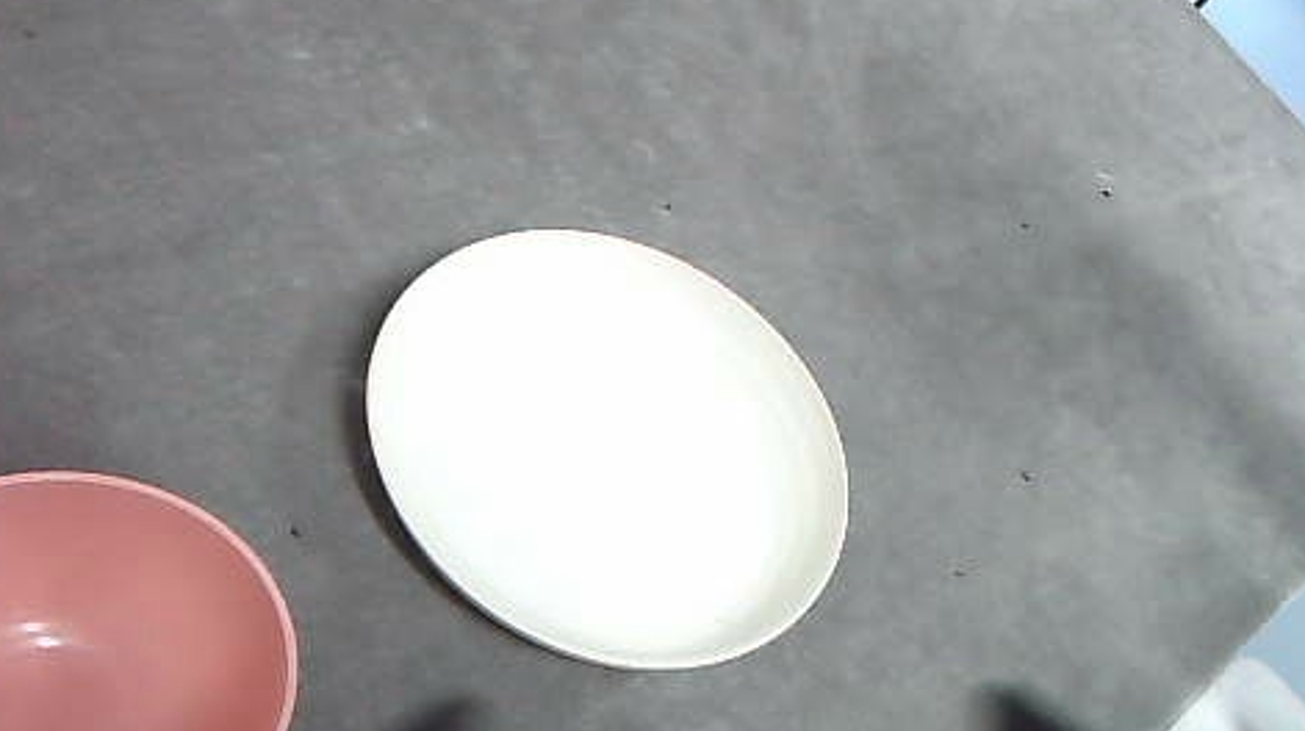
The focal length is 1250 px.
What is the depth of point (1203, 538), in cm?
64.8
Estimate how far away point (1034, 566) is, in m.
0.587
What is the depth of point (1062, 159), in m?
0.792
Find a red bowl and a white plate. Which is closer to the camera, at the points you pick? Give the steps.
Red bowl: at (65, 646), depth: about 38.1 cm
White plate: at (608, 444), depth: about 51.0 cm
Comparison: 38.1 < 51.0
Answer: red bowl
